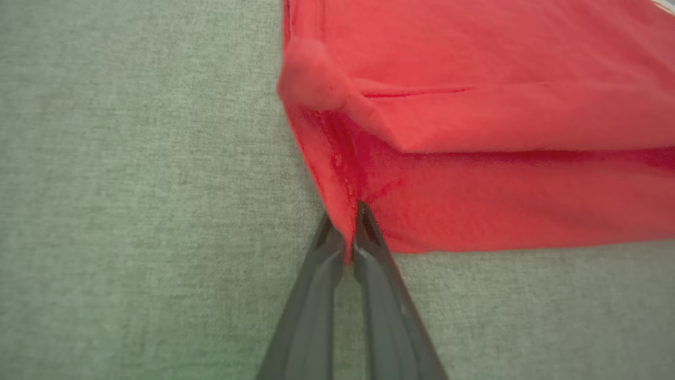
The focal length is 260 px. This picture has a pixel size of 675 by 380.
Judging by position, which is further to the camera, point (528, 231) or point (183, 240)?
point (528, 231)

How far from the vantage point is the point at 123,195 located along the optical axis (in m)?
0.085

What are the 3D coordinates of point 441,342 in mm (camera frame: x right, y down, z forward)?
(36, 51, 90)

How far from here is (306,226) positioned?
9.2 centimetres

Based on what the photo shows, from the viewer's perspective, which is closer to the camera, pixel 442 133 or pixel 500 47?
pixel 442 133

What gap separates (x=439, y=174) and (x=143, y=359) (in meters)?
0.121

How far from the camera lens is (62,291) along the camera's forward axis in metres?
0.075

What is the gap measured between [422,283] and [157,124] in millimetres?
115

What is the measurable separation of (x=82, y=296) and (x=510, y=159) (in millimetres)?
169

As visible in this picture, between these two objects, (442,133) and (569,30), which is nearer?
(442,133)

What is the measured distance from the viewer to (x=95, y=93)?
9.3 centimetres

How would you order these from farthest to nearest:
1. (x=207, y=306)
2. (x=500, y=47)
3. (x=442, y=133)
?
(x=500, y=47)
(x=442, y=133)
(x=207, y=306)

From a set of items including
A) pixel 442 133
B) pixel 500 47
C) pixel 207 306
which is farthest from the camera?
pixel 500 47

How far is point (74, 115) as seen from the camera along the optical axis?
8.9cm

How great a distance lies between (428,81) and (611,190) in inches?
3.95

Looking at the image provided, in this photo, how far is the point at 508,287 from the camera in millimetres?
98

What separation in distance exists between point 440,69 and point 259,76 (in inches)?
3.38

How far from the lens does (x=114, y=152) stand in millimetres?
88

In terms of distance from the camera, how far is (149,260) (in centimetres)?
8.1

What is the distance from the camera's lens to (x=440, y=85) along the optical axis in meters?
0.121

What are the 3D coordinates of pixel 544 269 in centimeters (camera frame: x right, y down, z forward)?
(8.6, 2.9, 10.3)

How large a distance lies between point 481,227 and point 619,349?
3.25 inches

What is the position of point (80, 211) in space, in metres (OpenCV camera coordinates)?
(-0.087, 0.004, 0.081)
